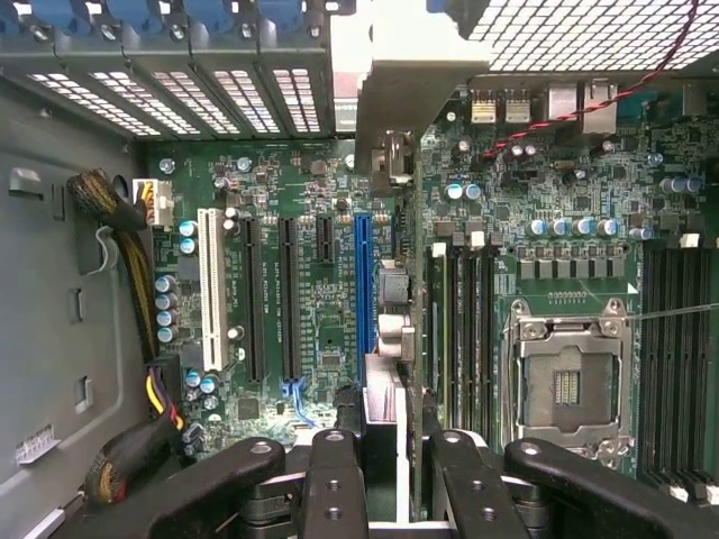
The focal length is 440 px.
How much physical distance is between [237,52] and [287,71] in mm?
20

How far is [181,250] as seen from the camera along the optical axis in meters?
0.239

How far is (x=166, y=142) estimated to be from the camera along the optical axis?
0.237m

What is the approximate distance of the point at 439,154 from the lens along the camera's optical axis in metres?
0.241

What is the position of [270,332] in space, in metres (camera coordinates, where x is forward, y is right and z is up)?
(0.245, -0.049, -0.032)

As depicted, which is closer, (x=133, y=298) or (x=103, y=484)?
(x=103, y=484)

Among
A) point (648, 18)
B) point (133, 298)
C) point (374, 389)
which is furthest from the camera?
point (133, 298)

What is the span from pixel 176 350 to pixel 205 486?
0.172 m

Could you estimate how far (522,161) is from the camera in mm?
240

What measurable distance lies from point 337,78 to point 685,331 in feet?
0.781

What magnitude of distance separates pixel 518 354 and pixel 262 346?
0.469ft

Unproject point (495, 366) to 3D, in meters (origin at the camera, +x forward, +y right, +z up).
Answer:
(0.250, 0.078, -0.052)

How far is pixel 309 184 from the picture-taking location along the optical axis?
0.793ft

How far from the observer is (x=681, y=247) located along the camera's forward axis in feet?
0.769

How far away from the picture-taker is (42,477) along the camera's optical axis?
161mm

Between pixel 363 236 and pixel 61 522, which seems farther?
pixel 363 236

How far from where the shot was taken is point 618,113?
23.6 cm
